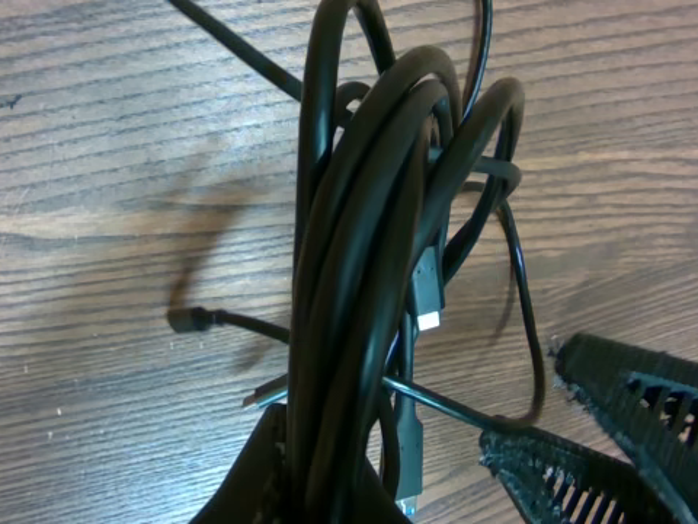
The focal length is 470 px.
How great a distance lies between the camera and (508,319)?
0.873ft

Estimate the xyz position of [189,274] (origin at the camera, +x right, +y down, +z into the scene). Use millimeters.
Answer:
(-70, 5, 204)

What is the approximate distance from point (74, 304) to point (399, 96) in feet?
0.577

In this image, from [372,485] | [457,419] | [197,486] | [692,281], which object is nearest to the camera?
[372,485]

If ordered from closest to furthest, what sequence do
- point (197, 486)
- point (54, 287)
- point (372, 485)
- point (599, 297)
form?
point (372, 485) < point (54, 287) < point (197, 486) < point (599, 297)

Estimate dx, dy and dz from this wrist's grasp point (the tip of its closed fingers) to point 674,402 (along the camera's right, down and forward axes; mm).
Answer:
(94, 3, 36)

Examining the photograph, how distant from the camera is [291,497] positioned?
6.4cm

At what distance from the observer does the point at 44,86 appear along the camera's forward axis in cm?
17.7

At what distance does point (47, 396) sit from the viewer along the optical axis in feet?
0.618

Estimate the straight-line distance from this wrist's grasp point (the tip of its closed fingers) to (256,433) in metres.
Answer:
0.019

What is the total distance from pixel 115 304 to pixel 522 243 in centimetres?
20.8

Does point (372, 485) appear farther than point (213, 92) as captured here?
No

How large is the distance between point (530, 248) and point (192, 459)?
204 mm

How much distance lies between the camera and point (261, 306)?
21.7cm

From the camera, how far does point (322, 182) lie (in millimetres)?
64

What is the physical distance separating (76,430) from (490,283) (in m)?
0.213

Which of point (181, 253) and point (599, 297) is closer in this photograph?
point (181, 253)

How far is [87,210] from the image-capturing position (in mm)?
187

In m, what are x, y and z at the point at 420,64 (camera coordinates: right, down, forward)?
(0.011, -0.030, 0.073)

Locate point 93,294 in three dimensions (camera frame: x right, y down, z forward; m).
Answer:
(-0.107, 0.014, 0.191)

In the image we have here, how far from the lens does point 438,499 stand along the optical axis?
0.263 metres

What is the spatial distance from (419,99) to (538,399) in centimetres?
25.4

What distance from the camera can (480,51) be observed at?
0.243 metres

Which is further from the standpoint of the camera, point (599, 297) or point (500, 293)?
point (599, 297)

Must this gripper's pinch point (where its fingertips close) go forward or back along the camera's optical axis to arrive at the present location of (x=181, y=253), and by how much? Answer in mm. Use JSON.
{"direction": "forward", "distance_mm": 107}

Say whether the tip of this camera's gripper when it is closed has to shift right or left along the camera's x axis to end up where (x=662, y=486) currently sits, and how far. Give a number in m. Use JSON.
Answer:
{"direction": "right", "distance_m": 0.081}

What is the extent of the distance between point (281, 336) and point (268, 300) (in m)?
0.019
